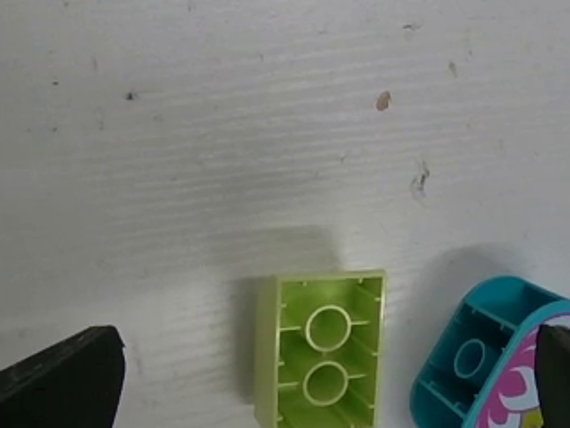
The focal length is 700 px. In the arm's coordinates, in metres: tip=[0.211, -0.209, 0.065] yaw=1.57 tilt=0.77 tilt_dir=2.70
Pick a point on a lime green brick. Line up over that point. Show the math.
Lime green brick: at (321, 355)
Spot straight below the gripper: (273, 300)
Error right in the image ≈ 0.013 m
Error up in the image ≈ -0.017 m
Image right, in the arm's axes = (cos(yaw), sin(yaw)) = (cos(1.57), sin(1.57)) = (0.001, 1.000)
Image up, in the arm's axes = (-sin(yaw), cos(yaw)) = (-1.000, 0.001)
Move = error right · image right + error up · image up = 0.013 · (0.001, 1.000) + (-0.017) · (-1.000, 0.001) = (0.017, 0.013) m
Goal = tip + move = (0.211, -0.209) + (0.017, 0.013) = (0.228, -0.196) m
Length of the move = √(0.017² + 0.013²) = 0.021 m
Lined up before the move (within 0.02 m)? 0.021 ≥ 0.02, so no
